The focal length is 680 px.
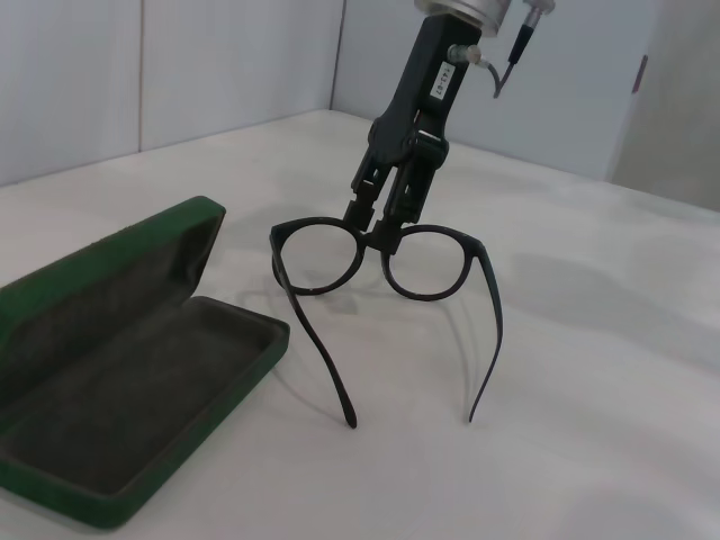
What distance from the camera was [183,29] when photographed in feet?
2.20

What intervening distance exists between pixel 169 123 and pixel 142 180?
108mm

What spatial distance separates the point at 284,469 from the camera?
307 millimetres

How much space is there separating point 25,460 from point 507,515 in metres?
0.20

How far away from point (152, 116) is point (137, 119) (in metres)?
0.02

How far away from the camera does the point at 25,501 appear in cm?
27.1

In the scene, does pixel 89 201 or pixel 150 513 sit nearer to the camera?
pixel 150 513

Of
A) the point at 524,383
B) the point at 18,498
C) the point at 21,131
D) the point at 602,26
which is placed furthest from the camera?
the point at 602,26

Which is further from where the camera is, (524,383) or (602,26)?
(602,26)

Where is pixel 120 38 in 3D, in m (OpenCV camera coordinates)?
(-0.201, -0.204, 0.602)

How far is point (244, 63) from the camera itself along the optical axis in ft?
2.55

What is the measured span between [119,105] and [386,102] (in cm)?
42.6

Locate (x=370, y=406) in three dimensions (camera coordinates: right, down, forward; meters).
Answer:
(0.010, 0.070, 0.360)

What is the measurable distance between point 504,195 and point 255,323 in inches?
17.14

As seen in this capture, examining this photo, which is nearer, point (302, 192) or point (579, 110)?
point (302, 192)

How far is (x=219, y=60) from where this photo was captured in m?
0.74

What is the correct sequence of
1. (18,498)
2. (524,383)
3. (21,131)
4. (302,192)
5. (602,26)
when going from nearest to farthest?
(18,498) < (524,383) < (21,131) < (302,192) < (602,26)

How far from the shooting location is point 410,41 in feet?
2.98

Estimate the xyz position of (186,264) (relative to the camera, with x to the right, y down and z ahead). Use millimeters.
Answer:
(-92, -5, 378)

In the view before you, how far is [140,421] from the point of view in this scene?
309mm

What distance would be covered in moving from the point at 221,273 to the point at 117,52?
260 millimetres

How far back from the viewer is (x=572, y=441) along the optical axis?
0.36 metres

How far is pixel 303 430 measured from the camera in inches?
13.15
